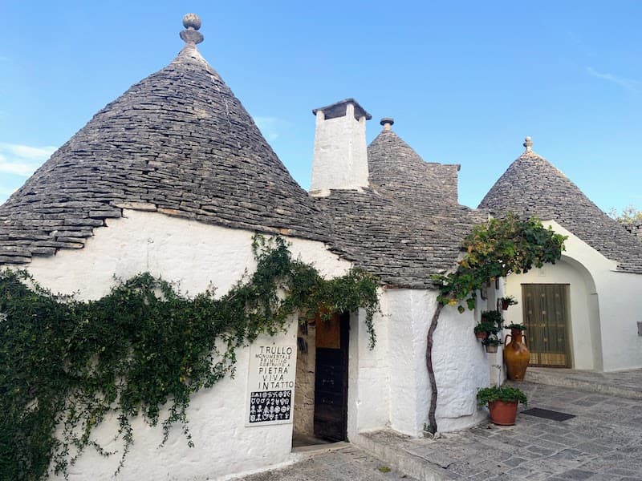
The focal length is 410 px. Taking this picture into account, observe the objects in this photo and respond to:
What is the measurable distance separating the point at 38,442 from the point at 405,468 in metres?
4.18

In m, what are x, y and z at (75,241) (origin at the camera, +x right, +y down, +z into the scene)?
(-2.71, 0.01, 4.50)

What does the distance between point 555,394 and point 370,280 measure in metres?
5.65

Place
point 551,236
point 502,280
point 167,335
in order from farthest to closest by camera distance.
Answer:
point 502,280
point 551,236
point 167,335

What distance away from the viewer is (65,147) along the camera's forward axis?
268 inches

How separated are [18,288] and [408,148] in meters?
11.1

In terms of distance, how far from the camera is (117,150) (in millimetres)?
5816

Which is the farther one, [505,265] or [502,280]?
[502,280]

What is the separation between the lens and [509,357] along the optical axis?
984 centimetres

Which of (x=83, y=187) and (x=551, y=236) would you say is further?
(x=551, y=236)

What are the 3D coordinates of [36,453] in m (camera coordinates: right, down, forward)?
(-2.76, 2.06, 3.96)

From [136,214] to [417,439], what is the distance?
5.10 metres

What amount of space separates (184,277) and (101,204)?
4.27ft

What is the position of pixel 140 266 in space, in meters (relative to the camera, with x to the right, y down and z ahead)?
(-2.15, 0.31, 4.86)

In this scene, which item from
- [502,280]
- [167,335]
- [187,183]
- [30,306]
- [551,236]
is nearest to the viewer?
[30,306]

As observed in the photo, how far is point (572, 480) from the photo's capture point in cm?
462

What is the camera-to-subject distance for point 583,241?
11.6 m

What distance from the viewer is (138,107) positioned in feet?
21.9

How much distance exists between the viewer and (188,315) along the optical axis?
4.92 m

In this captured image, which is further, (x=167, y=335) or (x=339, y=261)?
(x=339, y=261)

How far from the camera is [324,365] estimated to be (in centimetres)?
716

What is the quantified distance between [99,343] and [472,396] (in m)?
5.77

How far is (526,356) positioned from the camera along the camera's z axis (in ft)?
32.3
